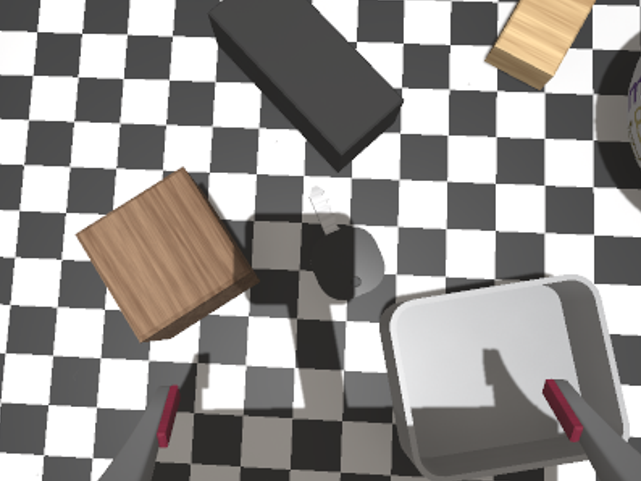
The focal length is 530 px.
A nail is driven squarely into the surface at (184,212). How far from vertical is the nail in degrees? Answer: 0
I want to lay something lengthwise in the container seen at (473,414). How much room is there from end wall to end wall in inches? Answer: 2.6
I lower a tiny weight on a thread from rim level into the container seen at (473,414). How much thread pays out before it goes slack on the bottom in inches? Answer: 0.9
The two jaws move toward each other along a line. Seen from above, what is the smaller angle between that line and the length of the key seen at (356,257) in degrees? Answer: 68
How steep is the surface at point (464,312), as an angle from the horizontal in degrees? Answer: 0
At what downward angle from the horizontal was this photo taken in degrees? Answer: 81
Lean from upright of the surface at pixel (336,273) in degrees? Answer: 90
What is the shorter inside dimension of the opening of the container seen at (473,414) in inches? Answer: 2.2
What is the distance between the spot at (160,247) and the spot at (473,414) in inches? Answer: 5.0
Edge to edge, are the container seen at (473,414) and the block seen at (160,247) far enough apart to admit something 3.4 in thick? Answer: No
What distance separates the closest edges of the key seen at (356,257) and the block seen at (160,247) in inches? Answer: 0.8
